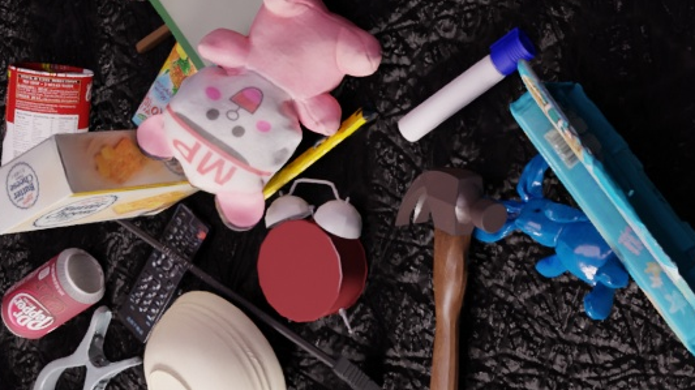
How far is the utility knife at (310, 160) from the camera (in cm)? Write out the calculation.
Edge pixels: (263, 193), (368, 111)
Physical span parallel to the image plane ≈ 12.0 cm
Span in the image = √((368 - 263)² + (193 - 111)²) = 133 px
Focal length ≈ 1200 px
Distance = focal length × physical span / span in the image = 1200 × 12.0 / 133 = 108.3 cm
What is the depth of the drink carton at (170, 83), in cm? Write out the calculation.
Edge pixels: (181, 46), (136, 126)
Physical span parallel to the image plane ≈ 9.0 cm
Span in the image = √((181 - 136)² + (126 - 46)²) = 92 px
Distance = focal length × physical span / span in the image = 1200 × 9.0 / 92 = 117.4 cm
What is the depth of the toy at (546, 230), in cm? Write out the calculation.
Edge pixels: (508, 200), (624, 287)
Physical span parallel to the image plane ≈ 11.3 cm
Span in the image = √((624 - 508)² + (287 - 200)²) = 145 px
Distance = focal length × physical span / span in the image = 1200 × 11.3 / 145 = 93.5 cm
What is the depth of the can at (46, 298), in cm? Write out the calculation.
Edge pixels: (5, 325), (99, 263)
Physical span parallel to the image plane ≈ 12.0 cm
Span in the image = √((99 - 5)² + (325 - 263)²) = 113 px
Distance = focal length × physical span / span in the image = 1200 × 12.0 / 113 = 127.4 cm
